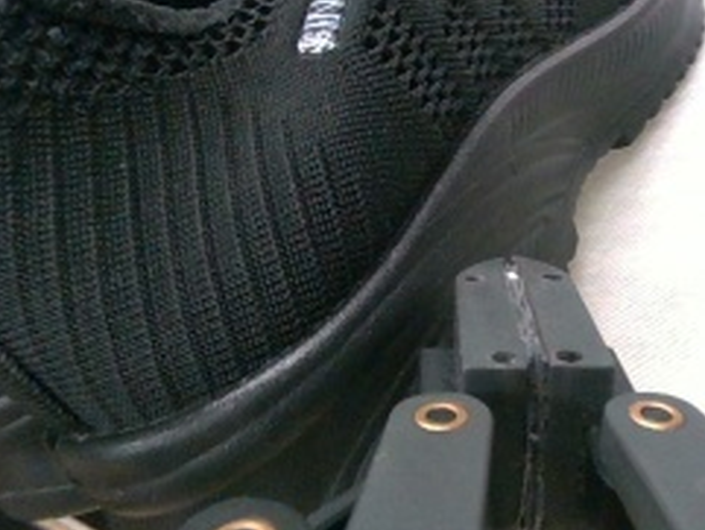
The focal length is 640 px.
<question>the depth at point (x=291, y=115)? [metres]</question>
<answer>0.142 m</answer>
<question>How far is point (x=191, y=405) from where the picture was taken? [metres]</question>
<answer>0.133 m</answer>
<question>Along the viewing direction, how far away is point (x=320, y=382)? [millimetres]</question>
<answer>137 mm</answer>
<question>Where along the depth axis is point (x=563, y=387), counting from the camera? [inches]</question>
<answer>3.0 in</answer>
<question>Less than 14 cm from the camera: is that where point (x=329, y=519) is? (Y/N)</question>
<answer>Y</answer>
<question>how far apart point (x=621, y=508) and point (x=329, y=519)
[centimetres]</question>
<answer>3.4 cm</answer>
